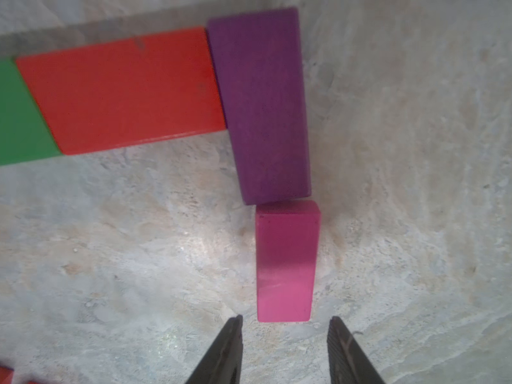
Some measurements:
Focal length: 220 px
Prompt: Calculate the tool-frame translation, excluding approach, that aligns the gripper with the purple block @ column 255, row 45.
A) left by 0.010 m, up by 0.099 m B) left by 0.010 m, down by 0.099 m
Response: A) left by 0.010 m, up by 0.099 m

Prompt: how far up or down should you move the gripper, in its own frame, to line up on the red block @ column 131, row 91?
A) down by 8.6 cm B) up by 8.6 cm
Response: B) up by 8.6 cm

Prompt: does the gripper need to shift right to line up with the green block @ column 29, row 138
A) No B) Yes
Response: A) No

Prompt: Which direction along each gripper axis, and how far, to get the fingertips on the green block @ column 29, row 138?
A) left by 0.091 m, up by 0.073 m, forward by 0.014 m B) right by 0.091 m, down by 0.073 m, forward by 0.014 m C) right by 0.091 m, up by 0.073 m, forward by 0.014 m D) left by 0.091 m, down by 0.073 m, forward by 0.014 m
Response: A) left by 0.091 m, up by 0.073 m, forward by 0.014 m

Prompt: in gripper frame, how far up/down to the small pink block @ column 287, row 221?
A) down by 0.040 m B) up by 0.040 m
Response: B) up by 0.040 m

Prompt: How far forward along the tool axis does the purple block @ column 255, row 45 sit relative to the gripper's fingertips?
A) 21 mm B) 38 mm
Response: A) 21 mm

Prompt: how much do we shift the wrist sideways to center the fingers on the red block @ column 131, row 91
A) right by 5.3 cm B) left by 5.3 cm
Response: B) left by 5.3 cm

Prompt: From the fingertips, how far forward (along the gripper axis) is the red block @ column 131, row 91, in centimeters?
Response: 1.8 cm.

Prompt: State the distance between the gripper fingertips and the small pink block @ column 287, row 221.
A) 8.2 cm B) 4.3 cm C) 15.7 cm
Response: B) 4.3 cm

